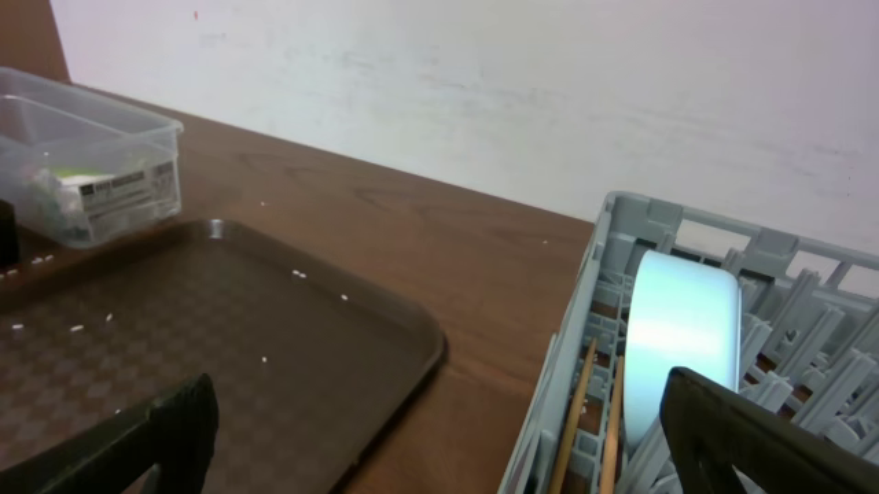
1. Is the white bowl seen at (684,314) less than 400 mm from where the fingers end? (Y/N)
Y
2. What move in the plane normal to the approach direction makes the tool tip face the thin wooden chopstick seen at (609,439) head-on, in mm?
Right 106 mm, down 152 mm
3. Tool tip moves 290 mm along its heading. Still short of the thin wooden chopstick seen at (609,439) afterwards? (Y/N)
N
